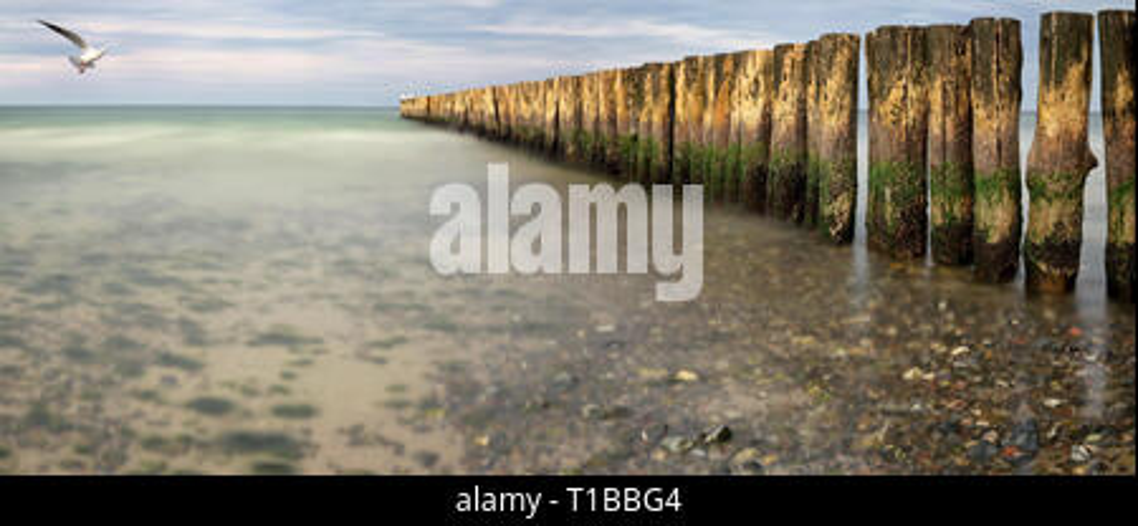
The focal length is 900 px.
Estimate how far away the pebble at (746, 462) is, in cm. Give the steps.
Edge pixels: (728, 465), (763, 465)
True size ~ 8.7 cm
Size in pixels = 763 - 728 = 35 px
Distance from the camera = focal length * true size / size in pixels = 900 * 8.7 / 35 = 223.7 cm
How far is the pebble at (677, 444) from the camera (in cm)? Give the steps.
Edge pixels: (659, 444), (694, 444)
True size ~ 9.2 cm
Size in pixels = 694 - 659 = 35 px
Distance from the camera = focal length * true size / size in pixels = 900 * 9.2 / 35 = 236.6 cm
